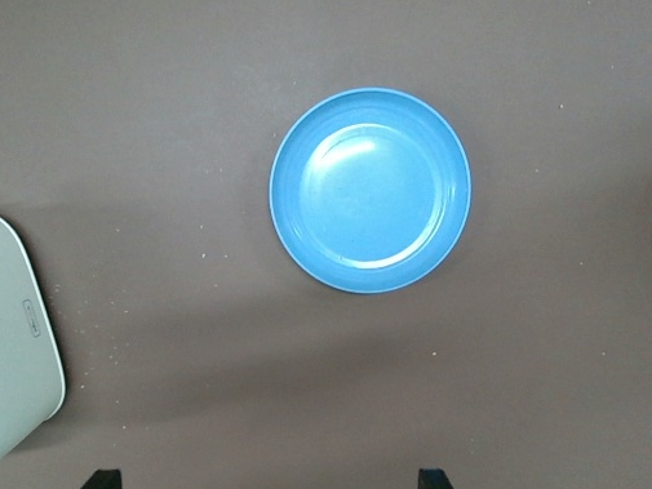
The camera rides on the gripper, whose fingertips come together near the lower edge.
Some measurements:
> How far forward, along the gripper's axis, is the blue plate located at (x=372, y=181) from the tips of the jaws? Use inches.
13.8 in or so.
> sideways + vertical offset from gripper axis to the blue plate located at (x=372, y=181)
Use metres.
Go 0.078 m to the right and 0.142 m up.
